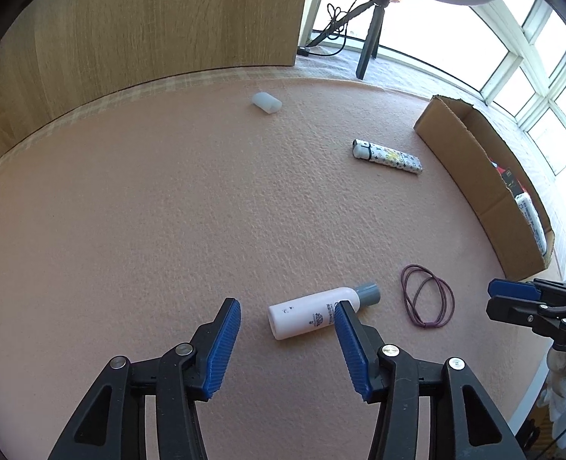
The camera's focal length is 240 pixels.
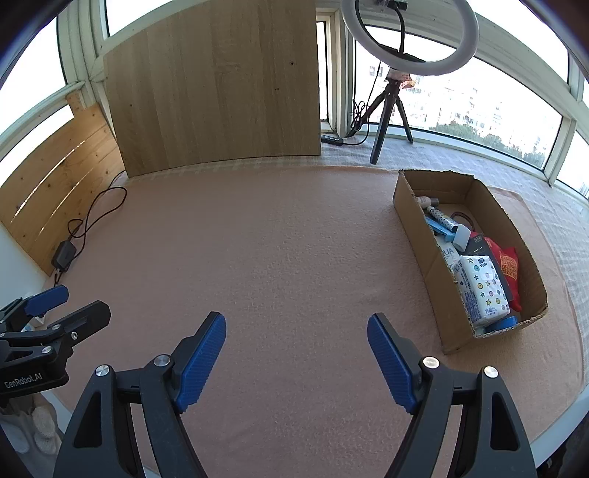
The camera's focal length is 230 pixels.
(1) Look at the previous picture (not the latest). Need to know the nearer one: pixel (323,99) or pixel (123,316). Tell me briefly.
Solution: In the depth comparison of pixel (323,99) and pixel (123,316), the closer one is pixel (123,316).
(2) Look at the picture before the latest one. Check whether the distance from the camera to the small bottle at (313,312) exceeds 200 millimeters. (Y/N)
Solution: N.
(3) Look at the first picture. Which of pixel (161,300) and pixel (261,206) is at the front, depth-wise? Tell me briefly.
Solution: Looking at pixel (161,300) and pixel (261,206), the camera sits closer to pixel (161,300).
